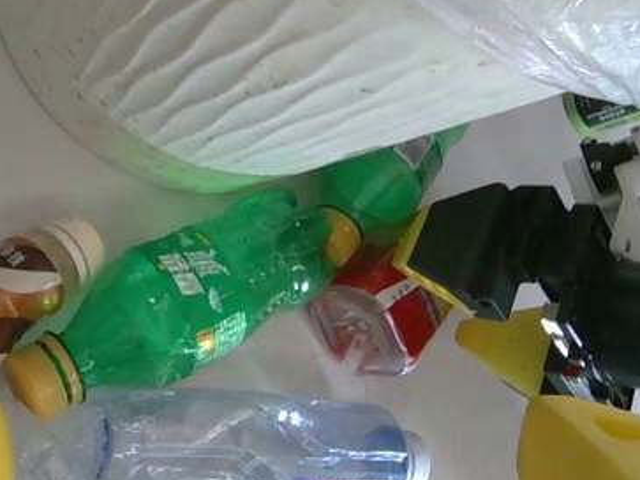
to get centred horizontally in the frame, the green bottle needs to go right.
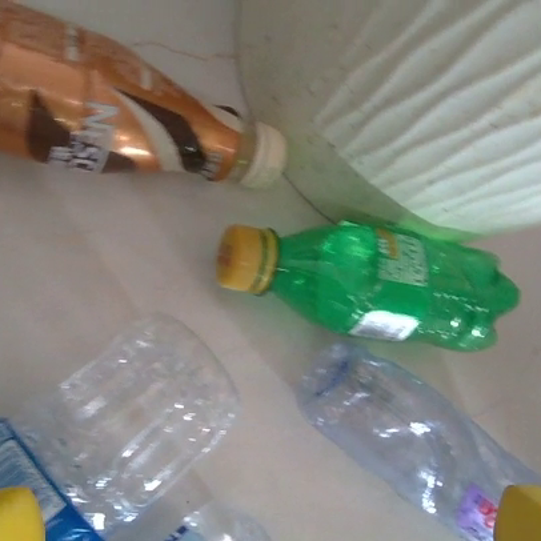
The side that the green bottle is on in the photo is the right.
